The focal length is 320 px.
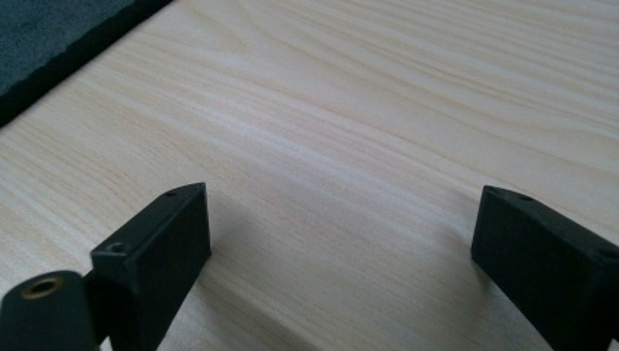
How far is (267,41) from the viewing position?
14.8 cm

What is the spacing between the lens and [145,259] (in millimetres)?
56

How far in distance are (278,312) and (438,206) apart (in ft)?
0.21

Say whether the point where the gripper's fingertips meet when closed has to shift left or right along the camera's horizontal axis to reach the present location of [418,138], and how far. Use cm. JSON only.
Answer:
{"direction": "right", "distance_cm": 3.3}

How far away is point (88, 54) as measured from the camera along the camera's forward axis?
0.475 feet

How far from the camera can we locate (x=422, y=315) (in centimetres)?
9.2

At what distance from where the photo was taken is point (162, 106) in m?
0.13

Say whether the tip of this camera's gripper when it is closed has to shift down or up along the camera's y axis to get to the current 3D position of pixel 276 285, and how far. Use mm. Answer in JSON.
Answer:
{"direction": "down", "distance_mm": 27}

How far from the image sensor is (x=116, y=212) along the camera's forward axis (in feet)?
0.35

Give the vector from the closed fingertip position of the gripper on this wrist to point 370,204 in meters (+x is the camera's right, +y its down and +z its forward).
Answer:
(0.012, 0.003, -0.004)

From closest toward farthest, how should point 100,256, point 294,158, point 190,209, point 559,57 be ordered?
point 100,256, point 190,209, point 294,158, point 559,57

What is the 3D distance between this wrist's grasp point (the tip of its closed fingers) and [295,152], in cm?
2.1

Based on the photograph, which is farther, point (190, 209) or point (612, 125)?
point (612, 125)

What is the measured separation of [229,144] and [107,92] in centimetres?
6.1

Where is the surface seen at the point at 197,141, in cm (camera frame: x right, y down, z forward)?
(-4.3, -1.3, 12.1)

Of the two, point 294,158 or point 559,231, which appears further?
point 294,158

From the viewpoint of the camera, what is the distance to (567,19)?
0.15 m

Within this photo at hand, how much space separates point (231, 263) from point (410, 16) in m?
0.14

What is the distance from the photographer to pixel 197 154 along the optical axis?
11.9cm

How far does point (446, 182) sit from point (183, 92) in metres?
0.11

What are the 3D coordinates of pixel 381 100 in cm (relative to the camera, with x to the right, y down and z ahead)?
(3.0, -3.1, 13.1)

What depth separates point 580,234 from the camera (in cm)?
6.2

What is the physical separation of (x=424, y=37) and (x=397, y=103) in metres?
0.04

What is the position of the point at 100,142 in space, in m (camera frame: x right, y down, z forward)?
(-0.080, -0.013, 0.121)

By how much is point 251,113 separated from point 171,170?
0.124ft

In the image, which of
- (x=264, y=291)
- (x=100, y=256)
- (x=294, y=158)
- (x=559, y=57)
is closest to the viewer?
(x=100, y=256)

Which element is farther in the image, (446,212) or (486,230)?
(446,212)
